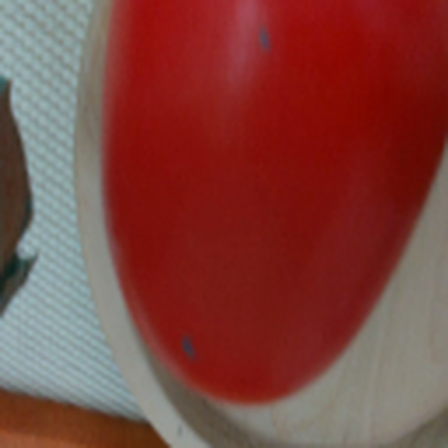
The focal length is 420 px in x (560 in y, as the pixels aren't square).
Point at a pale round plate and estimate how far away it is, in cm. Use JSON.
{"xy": [393, 379], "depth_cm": 11.3}
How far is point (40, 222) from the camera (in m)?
0.106
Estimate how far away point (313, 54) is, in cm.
4.4
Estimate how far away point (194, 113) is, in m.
0.047
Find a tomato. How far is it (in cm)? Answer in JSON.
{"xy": [271, 166], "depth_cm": 4.7}
